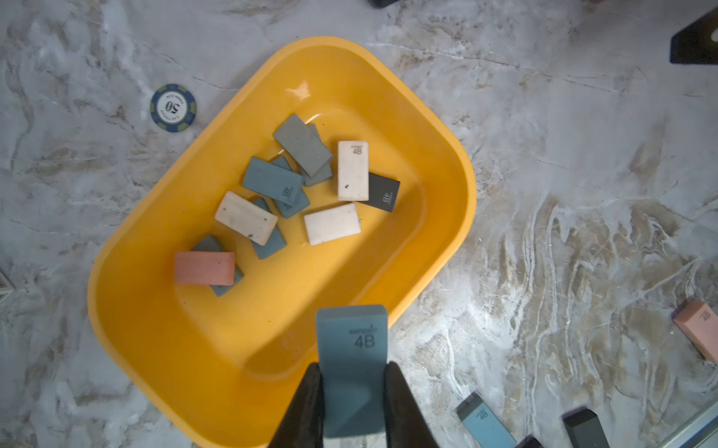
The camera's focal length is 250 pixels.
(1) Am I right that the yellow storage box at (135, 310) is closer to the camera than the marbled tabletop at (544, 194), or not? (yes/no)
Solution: yes
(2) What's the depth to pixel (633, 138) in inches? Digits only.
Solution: 8.8
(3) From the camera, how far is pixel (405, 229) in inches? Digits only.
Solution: 8.6
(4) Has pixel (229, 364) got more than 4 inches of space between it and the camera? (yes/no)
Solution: yes
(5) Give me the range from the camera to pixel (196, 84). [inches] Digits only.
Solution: 8.9
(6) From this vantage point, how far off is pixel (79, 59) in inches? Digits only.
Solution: 8.9
